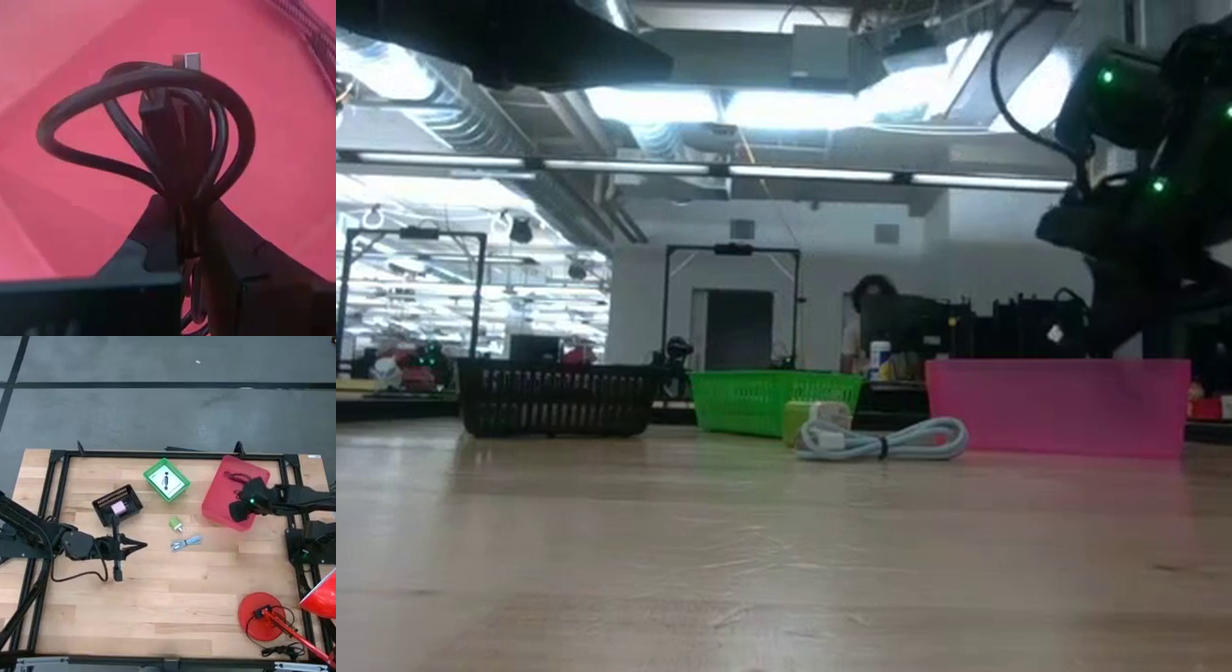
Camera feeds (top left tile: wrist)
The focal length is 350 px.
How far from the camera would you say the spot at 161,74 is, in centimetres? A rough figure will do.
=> 9 cm
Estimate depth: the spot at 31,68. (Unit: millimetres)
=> 214 mm
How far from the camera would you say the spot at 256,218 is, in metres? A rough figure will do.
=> 0.19 m
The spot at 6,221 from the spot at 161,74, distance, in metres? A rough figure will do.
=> 0.15 m
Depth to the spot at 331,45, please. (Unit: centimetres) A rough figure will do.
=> 20 cm
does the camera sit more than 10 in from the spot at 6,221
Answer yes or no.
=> no
